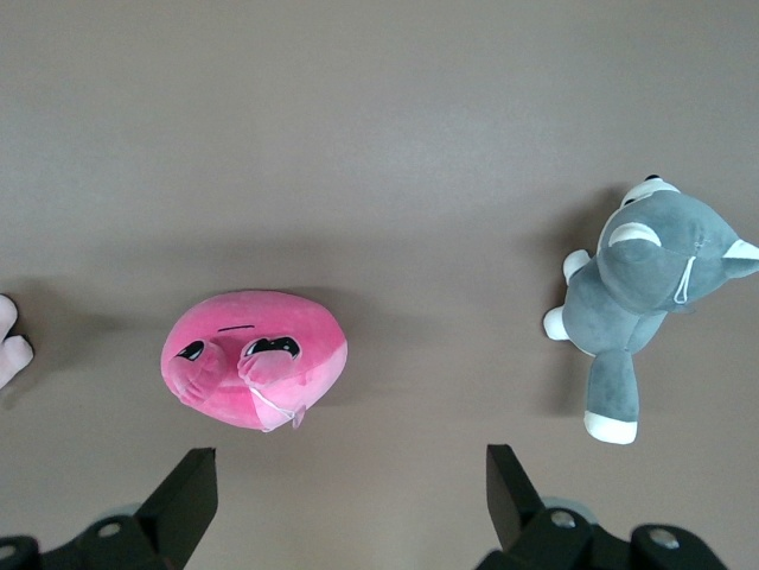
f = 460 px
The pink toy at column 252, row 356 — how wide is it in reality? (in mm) I'd say 170 mm.
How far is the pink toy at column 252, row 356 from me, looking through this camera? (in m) Estimated at 0.38 m.
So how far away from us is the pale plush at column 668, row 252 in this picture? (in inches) Approximately 16 in.
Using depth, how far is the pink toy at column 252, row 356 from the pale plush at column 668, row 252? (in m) Roughly 0.37 m.
